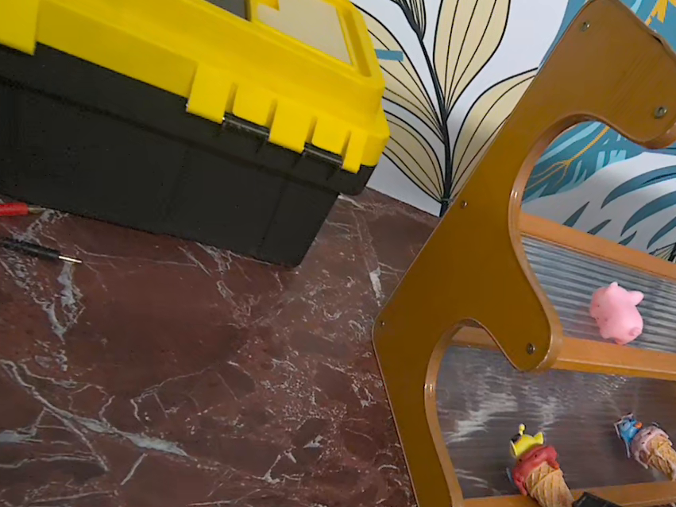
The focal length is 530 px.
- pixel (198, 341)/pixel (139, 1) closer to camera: Pixel (139, 1)
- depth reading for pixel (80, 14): 339 millimeters
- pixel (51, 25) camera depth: 340 millimeters
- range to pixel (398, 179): 693 millimeters
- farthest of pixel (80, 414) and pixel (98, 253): Pixel (98, 253)
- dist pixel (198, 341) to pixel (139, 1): 206 millimeters
